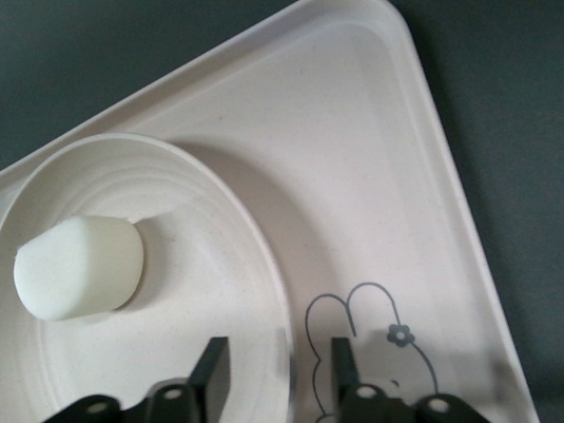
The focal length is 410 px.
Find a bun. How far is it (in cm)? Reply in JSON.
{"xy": [78, 267], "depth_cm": 18.0}
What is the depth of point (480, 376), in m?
0.15
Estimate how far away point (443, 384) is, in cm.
15.6
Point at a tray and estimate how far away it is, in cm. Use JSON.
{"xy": [378, 168], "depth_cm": 16.8}
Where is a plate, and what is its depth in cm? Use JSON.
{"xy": [210, 273], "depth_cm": 19.8}
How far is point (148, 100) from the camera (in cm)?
21.0
